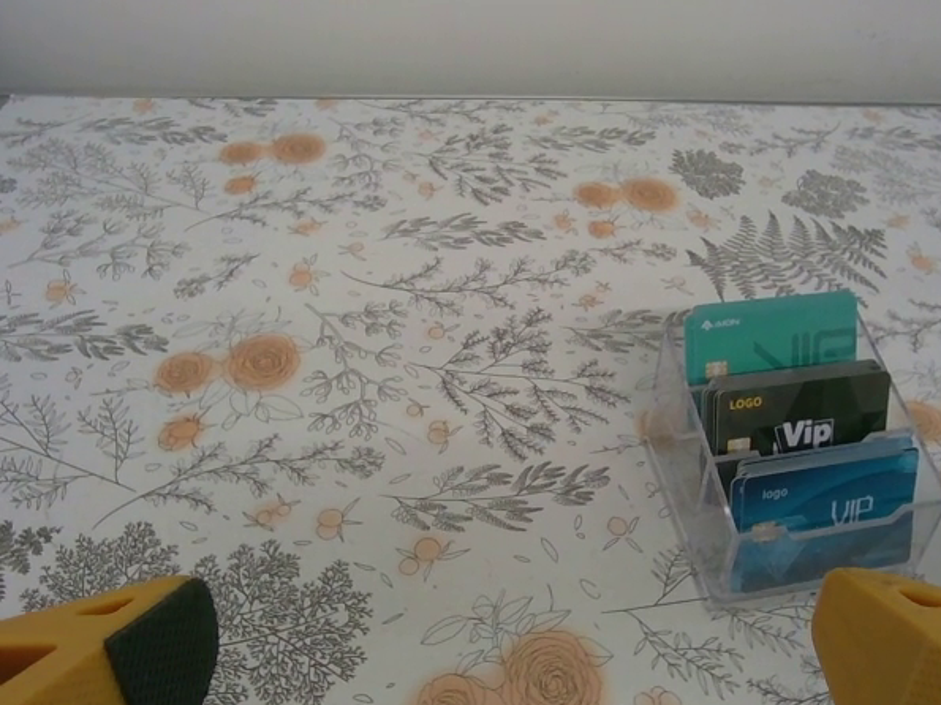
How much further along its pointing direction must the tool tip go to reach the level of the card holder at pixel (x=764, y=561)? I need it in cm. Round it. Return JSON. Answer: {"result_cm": 14}
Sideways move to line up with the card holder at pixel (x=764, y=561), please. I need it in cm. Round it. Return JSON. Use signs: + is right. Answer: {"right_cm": 11}
